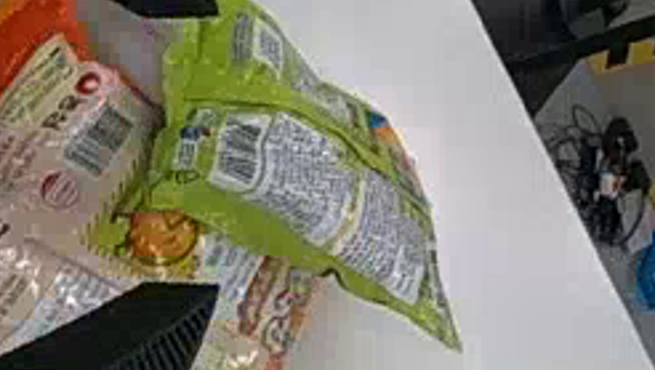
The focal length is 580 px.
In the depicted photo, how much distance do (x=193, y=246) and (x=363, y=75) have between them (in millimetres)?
211

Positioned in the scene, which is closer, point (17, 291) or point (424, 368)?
point (17, 291)

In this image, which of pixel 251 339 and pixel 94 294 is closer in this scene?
pixel 94 294

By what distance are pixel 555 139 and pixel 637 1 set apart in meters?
1.05

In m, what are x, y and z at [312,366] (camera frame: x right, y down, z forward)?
(-0.008, 0.122, 0.404)

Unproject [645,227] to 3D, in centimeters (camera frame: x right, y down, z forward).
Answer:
(124.9, 17.3, 212.9)

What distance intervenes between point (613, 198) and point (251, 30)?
1.99m

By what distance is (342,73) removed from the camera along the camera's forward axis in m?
0.43

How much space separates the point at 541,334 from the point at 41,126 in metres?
0.47

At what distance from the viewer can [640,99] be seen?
6.721 feet

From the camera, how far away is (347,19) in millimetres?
437

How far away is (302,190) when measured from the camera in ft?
0.97

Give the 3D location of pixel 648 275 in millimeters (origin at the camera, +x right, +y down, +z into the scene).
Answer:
(1245, 358, 2112)

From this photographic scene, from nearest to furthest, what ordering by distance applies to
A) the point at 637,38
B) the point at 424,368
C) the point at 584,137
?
1. the point at 424,368
2. the point at 637,38
3. the point at 584,137

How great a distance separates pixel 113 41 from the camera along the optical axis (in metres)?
0.33

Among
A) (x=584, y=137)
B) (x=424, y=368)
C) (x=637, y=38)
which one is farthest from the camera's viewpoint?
(x=584, y=137)

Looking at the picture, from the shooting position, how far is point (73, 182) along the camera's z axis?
0.26 meters

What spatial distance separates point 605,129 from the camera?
6.957ft

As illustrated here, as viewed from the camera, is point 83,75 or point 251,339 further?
point 251,339

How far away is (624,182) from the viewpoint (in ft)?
6.75

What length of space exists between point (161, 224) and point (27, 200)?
0.176 feet

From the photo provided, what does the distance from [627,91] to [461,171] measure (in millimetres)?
1903

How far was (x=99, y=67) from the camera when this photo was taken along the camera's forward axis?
270 millimetres
